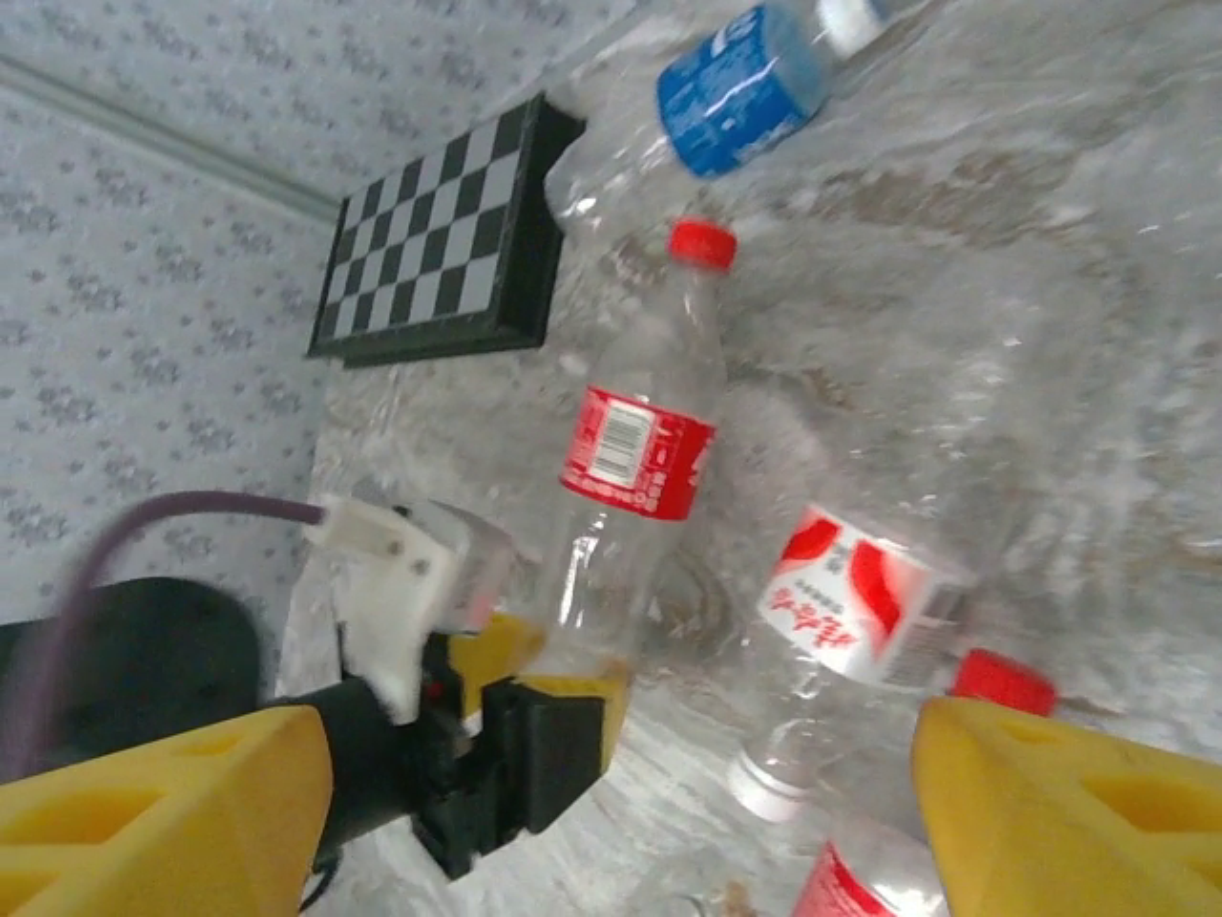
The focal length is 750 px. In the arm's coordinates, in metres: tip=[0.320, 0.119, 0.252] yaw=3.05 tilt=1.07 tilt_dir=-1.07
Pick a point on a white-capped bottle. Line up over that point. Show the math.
White-capped bottle: at (850, 602)
Spot straight below the gripper: (1130, 736)
Offset right in the image ≈ -0.060 m
Offset up in the image ≈ 0.046 m
Image right, in the arm's axes = (cos(yaw), sin(yaw)) = (cos(3.05), sin(3.05)) = (-0.996, 0.091)
Image up, in the arm's axes = (-sin(yaw), cos(yaw)) = (-0.091, -0.996)
Move = offset right × image right + offset up × image up = -0.060 × (-0.996, 0.091) + 0.046 × (-0.091, -0.996) = (0.056, -0.051) m
Goal = tip + move = (0.320, 0.119) + (0.056, -0.051) = (0.376, 0.068) m
Distance to move = √(0.056² + (-0.051)²) = 0.076 m
Already lined up (within 0.02 m)? 0.076 ≥ 0.02, so no
